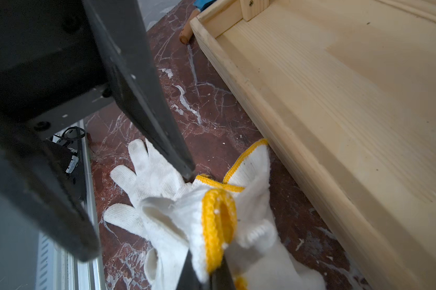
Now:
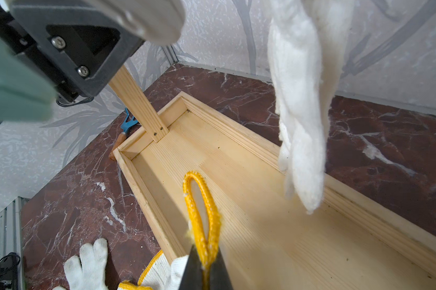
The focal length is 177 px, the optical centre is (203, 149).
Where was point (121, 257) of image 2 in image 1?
[195, 150]
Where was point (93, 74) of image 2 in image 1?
out of view
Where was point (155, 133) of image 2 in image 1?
[251, 3]
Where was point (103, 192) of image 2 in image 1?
[170, 79]
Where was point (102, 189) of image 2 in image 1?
[169, 75]
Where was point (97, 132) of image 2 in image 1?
[159, 17]
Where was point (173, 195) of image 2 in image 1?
[276, 86]
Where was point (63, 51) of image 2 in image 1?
out of view
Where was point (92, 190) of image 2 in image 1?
[157, 76]
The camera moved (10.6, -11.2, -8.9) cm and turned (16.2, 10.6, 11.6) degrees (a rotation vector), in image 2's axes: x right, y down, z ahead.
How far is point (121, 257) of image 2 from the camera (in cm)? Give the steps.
Match in image 1: (195, 150)
Lens distortion: small, but non-square pixels can throw off triangulation
Estimated depth ≈ 34.2 cm
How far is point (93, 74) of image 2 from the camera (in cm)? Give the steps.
Match in image 1: out of view, so can't triangulate
Estimated depth ≈ 14.0 cm
